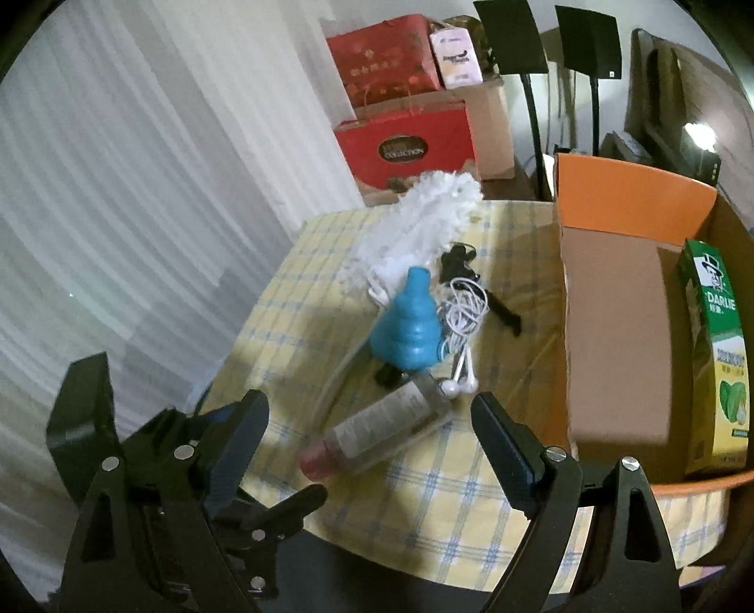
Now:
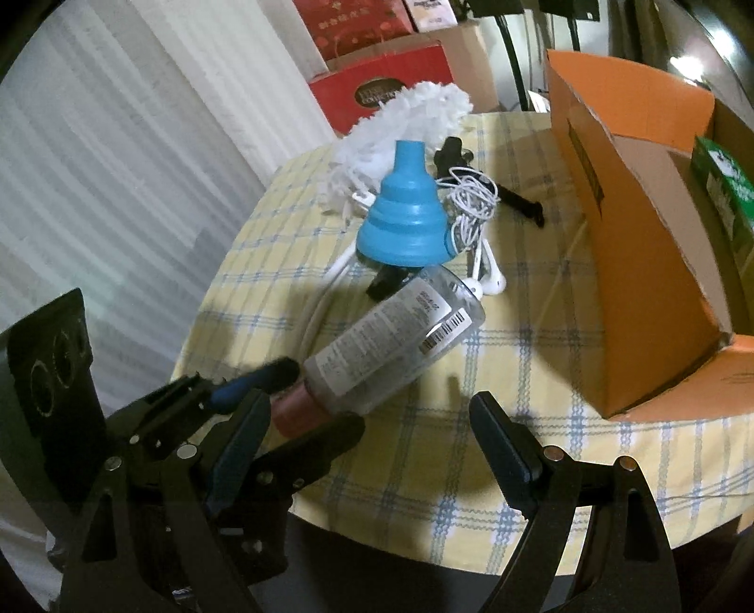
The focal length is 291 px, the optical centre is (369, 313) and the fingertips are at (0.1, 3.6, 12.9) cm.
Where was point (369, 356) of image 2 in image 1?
[372, 434]
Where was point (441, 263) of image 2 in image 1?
[432, 366]
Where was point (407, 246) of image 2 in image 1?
[407, 354]
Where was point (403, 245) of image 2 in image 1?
[404, 353]
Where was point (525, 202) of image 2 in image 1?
[508, 313]
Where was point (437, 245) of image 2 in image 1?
[430, 354]
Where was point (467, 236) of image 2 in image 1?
[455, 347]
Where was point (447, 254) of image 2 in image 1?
[437, 360]
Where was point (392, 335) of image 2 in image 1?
[389, 423]
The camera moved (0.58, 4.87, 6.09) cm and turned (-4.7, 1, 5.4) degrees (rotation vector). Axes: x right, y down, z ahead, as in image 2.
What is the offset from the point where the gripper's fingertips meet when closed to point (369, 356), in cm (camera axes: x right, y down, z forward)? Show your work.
In image 1: (372, 434)
Lens distortion: too large to triangulate
Depth by eye ≈ 13.6 cm
Right of the camera = (x - centre x) · depth / focal length = (369 - 369) · 13.6 / 291 = 0.0 cm
Down from the camera = (y - centre y) · depth / focal length = (356 - 313) · 13.6 / 291 = 2.0 cm
From the fingertips = (right, down, depth) - fingertips = (0.0, 2.0, 13.6) - (0.1, 3.6, 12.9) = (-0.1, -1.6, 0.7) cm
If I closed now, would that point be between the fingertips? maybe
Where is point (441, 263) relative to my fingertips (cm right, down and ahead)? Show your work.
In image 1: (432, 366)
Lens distortion: small
Without the rotation = (432, 366) rotated by (4.7, -1, -5.4) degrees = (430, 336)
Parallax in y = 336 - 263 = 73 px
Pixels from centre = 336 - 313 = 23 px
Depth = (focal length · move down - pixels from centre · move ahead) / parallax = (291 · 4.87 - 23 · 6.09) / 73 = (1417.17 - 140.07) / 73 = 1277.1 / 73 = 17.5 cm
Right of the camera ≈ 4.5 cm
Down from the camera ≈ -3.1 cm
From the fingertips = (right, down, depth) - fingertips = (4.5, -3.1, 17.5) - (0.1, 3.6, 12.9) = (4.4, -6.7, 4.6) cm
If I closed now, would that point be between the fingertips? no
